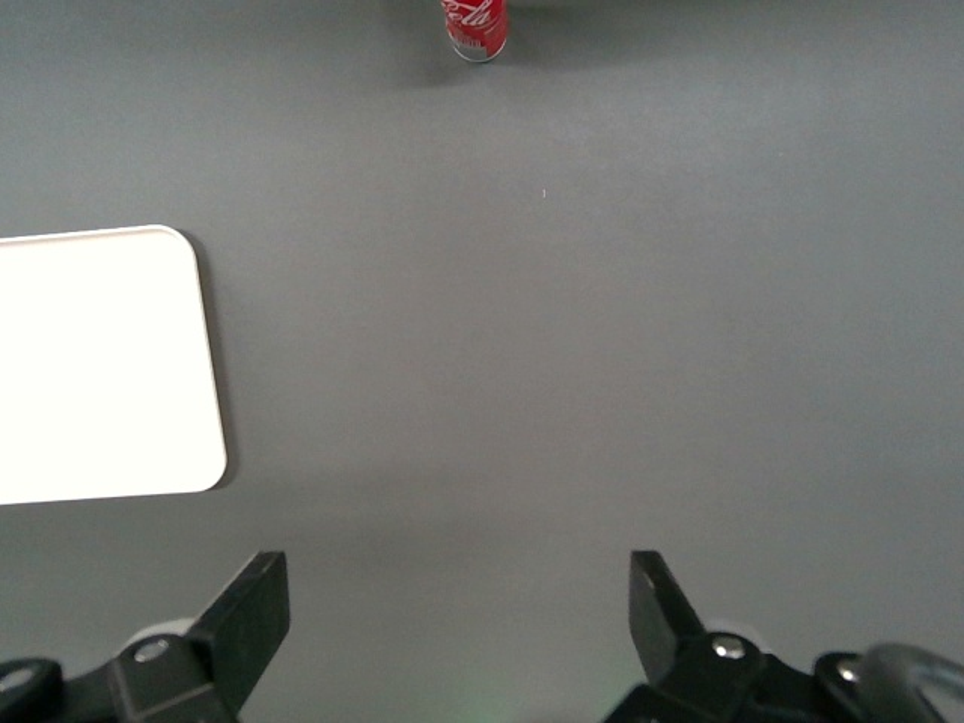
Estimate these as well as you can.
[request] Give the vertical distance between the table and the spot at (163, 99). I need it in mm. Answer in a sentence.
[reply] Its height is 0 mm.
